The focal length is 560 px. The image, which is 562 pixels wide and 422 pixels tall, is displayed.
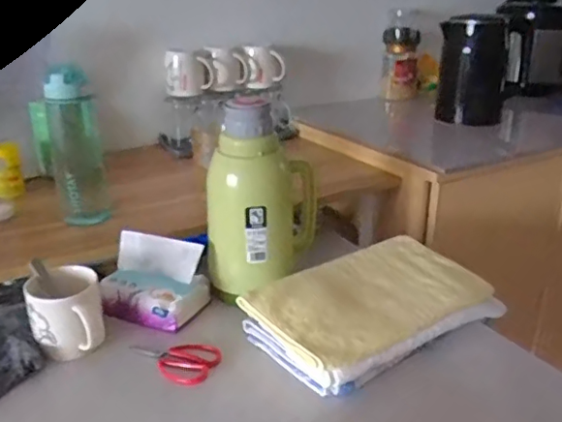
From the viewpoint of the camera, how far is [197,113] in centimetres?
122.2

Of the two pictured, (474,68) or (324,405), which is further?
(474,68)

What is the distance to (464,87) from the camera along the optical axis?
127.1cm

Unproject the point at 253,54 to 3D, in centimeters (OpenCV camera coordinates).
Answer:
(-6.0, -34.1, 122.9)

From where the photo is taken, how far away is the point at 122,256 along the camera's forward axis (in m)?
0.81

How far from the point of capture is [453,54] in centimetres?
124.0

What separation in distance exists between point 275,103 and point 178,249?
0.66 metres

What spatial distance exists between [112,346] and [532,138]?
124.5 cm

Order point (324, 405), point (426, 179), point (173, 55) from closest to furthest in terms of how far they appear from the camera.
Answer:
point (324, 405), point (426, 179), point (173, 55)

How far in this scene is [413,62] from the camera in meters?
1.43

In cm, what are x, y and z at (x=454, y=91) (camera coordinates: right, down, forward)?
(39.0, -26.8, 126.3)

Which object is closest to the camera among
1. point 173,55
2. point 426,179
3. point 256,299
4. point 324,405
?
point 324,405

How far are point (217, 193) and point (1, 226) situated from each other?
1.378 ft

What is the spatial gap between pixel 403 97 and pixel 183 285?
95.1 centimetres

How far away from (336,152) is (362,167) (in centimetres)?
8.5

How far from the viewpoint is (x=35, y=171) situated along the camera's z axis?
42.49 inches

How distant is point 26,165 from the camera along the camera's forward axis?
1071 millimetres

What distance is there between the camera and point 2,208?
2.993 ft

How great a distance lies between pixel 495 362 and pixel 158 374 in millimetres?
420

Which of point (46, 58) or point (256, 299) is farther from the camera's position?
point (46, 58)

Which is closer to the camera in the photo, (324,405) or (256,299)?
(324,405)

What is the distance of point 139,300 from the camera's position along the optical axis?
762 mm

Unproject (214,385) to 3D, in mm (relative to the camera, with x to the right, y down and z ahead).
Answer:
(-79, 208, 671)
